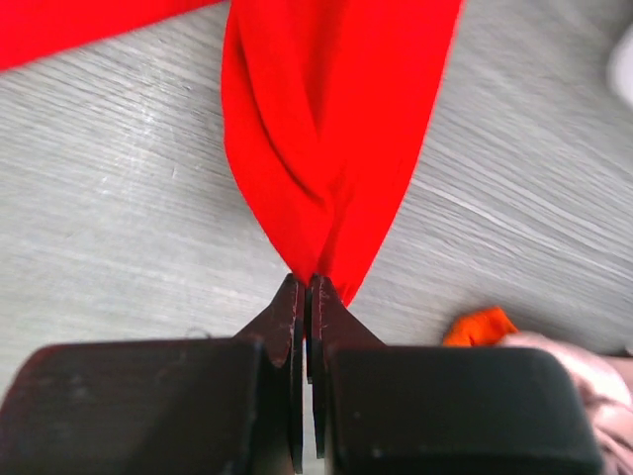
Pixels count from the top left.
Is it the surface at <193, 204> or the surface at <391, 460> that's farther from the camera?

surface at <193, 204>

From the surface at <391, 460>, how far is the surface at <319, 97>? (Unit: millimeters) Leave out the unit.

137

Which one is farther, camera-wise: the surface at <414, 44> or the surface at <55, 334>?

surface at <55, 334>

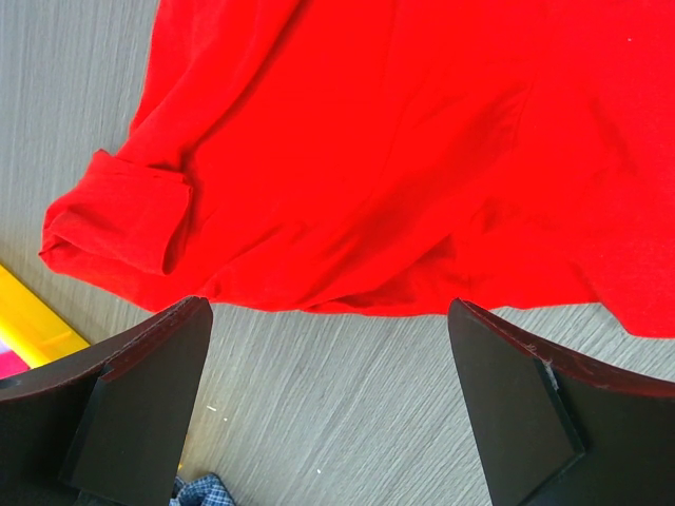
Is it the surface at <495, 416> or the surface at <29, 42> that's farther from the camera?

surface at <29, 42>

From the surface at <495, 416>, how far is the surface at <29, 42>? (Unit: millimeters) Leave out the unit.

492

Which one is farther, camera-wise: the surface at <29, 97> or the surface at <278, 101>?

surface at <29, 97>

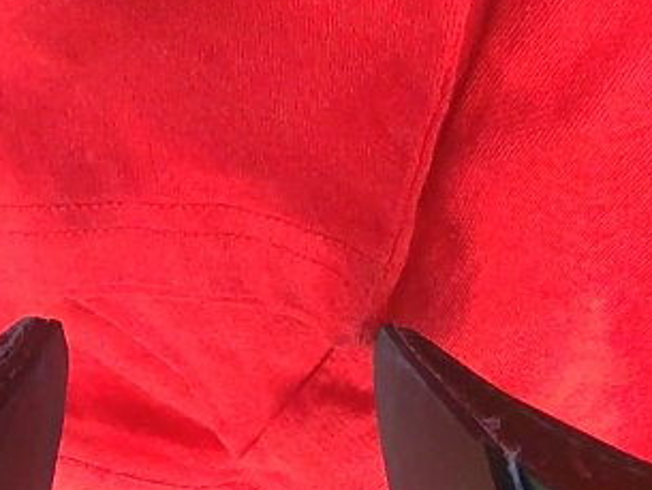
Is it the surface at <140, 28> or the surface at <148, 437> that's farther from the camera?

surface at <148, 437>

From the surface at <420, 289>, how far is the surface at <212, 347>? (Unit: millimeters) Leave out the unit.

50

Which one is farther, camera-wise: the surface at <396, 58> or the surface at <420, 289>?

surface at <420, 289>

